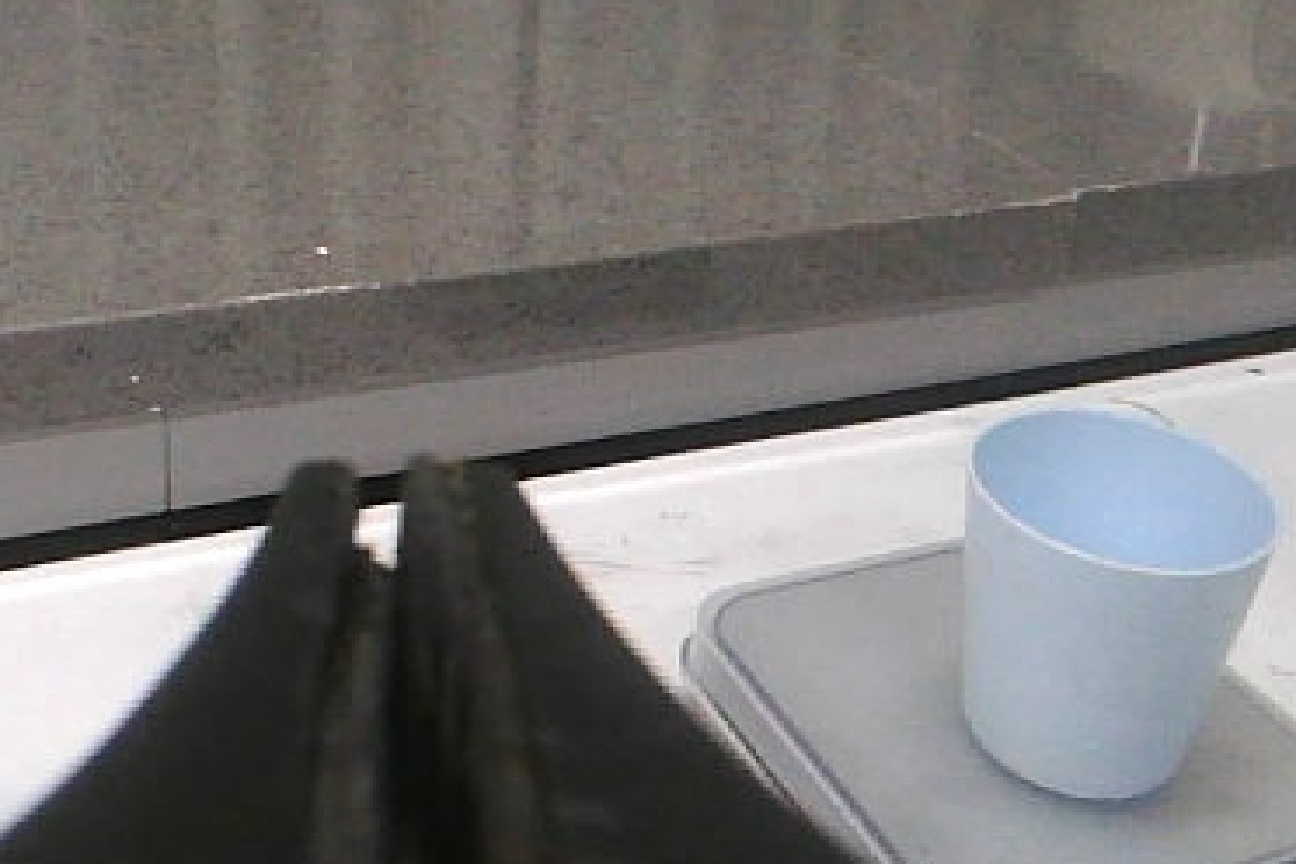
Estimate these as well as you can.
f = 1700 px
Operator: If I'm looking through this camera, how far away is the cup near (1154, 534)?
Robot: ~18.2 in.
